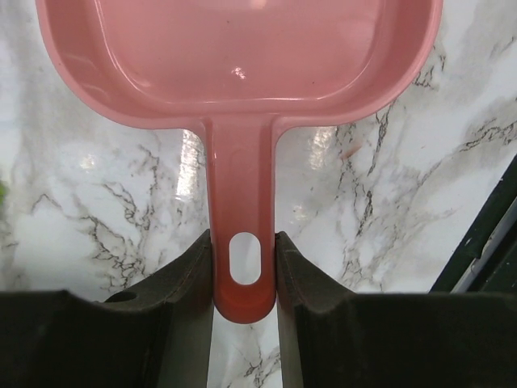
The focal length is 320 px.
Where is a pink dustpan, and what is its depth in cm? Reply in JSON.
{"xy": [236, 72], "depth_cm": 12.8}
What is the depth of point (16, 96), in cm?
15.2
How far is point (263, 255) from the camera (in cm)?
12.4
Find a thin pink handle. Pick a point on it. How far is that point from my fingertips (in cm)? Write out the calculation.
Where the fingertips would meet: at (247, 237), depth ~ 14.9 cm
Thin pink handle: at (239, 145), depth ~ 11.2 cm
Forward = object depth - fingertip depth = 11.2 - 14.9 = -3.7 cm
Right of the fingertips ~ -0.1 cm
Down from the fingertips ~ -3.7 cm
Straight-line distance = sqrt(forward**2 + right**2 + down**2) = sqrt((-3.7)**2 + (-0.1)**2 + (-3.7)**2) = 5.2 cm
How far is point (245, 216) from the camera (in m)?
0.120
